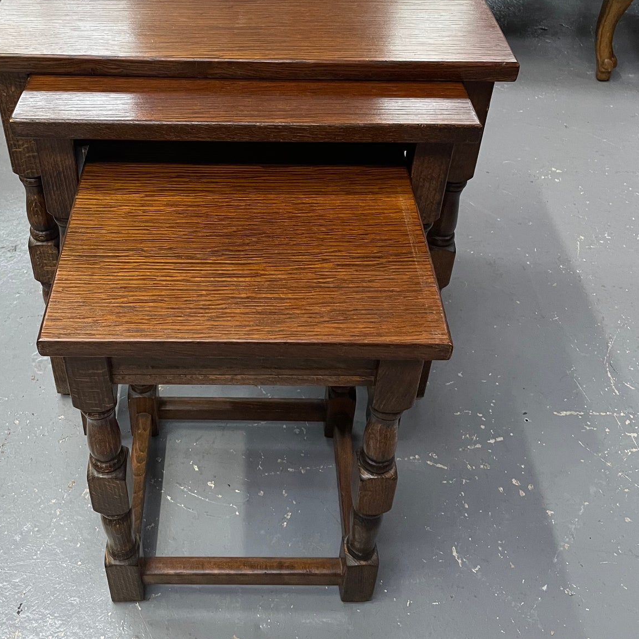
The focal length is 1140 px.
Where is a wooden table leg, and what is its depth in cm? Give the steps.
Pixel: (34, 200)
Edges: (5, 73), (66, 395)
Size in pixels = √((66 - 5)² + (395 - 73)²) = 328 px
True size ≈ 36.4 cm
Depth = focal length × true size / size in pixels = 1140 × 36.4 / 328 = 126.5 cm
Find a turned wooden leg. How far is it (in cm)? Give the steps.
Pixel: (108, 475)
Edges: (87, 358), (130, 600)
Size in pixels = √((130 - 87)² + (600 - 358)²) = 246 px
True size ≈ 24.5 cm
Depth = focal length × true size / size in pixels = 1140 × 24.5 / 246 = 113.5 cm
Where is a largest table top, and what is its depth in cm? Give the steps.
Pixel: (245, 8)
Edges: (3, 4), (487, 8)
Size in pixels = √((487 - 3)² + (8 - 4)²) = 484 px
True size ≈ 55.2 cm
Depth = focal length × true size / size in pixels = 1140 × 55.2 / 484 = 130.0 cm
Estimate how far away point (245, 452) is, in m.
1.388
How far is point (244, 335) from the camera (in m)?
1.016
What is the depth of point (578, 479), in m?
1.360
